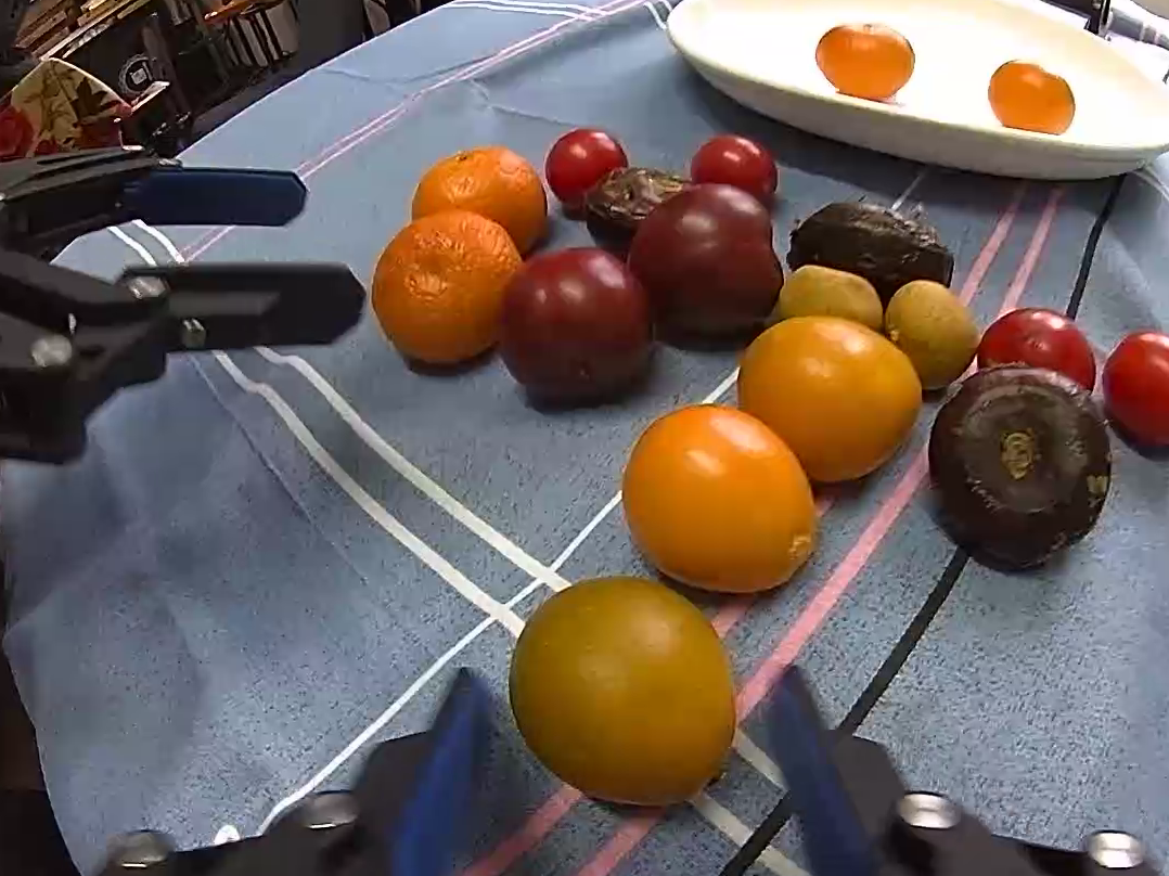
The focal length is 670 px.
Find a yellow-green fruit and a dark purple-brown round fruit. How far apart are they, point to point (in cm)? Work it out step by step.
Yellow-green fruit: at (624, 697), depth ~ 9.9 cm
Dark purple-brown round fruit: at (575, 316), depth ~ 14.8 cm
Difference across the image ~ 7.4 cm
Depth difference = 14.8 - 9.9 = 4.9 cm
Straight-line distance = sqrt(difference across the image**2 + depth difference**2) = sqrt(7.4**2 + 4.9**2) = 8.9 cm
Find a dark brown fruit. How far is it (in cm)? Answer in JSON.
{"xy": [1020, 438], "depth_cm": 12.3}
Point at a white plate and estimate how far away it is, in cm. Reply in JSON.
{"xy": [749, 37], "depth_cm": 28.4}
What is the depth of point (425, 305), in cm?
16.5
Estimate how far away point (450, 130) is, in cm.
27.3
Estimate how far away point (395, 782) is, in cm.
8.3
